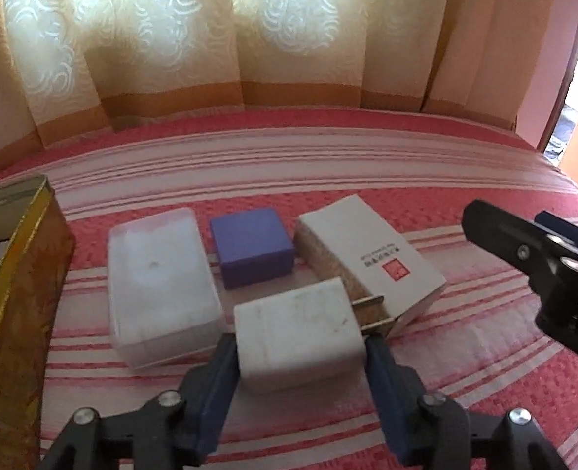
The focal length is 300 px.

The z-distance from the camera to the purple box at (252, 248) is 0.149 meters.
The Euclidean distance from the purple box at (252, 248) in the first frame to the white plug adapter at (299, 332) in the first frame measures 0.056 meters.
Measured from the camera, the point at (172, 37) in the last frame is 0.242 meters away.
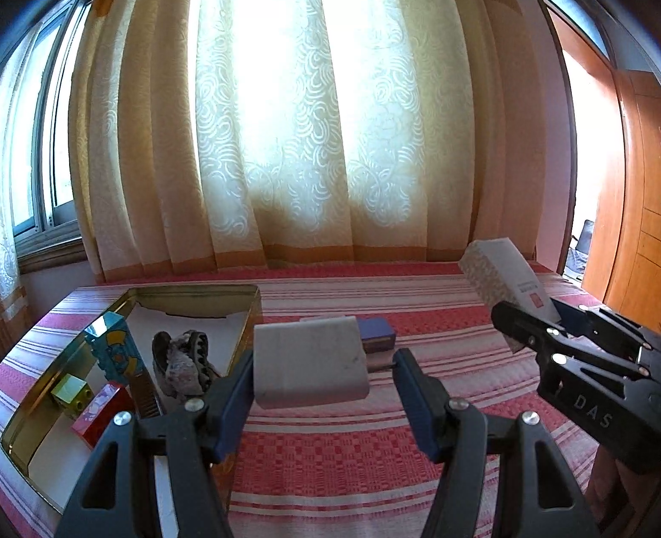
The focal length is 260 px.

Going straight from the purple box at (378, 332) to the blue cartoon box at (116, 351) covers 0.260 meters.
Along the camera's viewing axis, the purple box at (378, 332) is 0.258 meters out.
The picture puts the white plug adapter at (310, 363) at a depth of 0.099 meters.
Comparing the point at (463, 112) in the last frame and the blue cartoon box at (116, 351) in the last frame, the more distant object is the point at (463, 112) in the last frame.
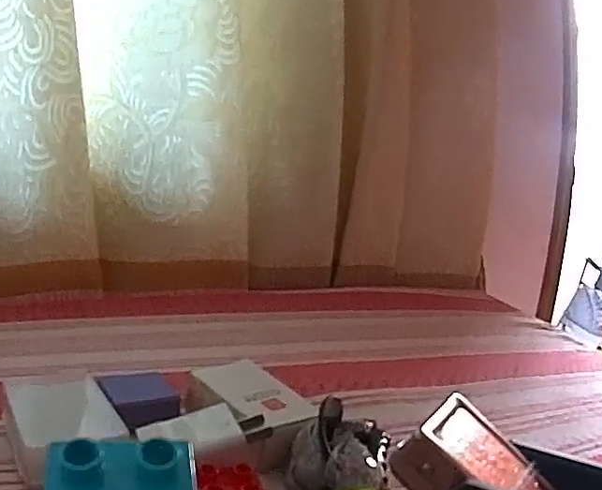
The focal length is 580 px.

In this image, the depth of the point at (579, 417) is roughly 0.411 meters.
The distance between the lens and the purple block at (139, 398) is 0.289 meters.
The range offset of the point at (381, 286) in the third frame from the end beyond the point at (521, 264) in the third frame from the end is 0.046 meters.
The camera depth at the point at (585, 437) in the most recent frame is 0.377 meters.
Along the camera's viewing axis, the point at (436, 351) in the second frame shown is 0.253 meters out.
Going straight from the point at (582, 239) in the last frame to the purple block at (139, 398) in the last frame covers 4.152 meters.
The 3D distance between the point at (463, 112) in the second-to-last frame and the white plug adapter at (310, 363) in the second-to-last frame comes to 0.511 meters.
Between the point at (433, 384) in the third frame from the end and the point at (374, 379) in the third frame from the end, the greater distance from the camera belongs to the point at (433, 384) in the third frame from the end.
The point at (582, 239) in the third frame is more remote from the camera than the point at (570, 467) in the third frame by 3.675 meters.
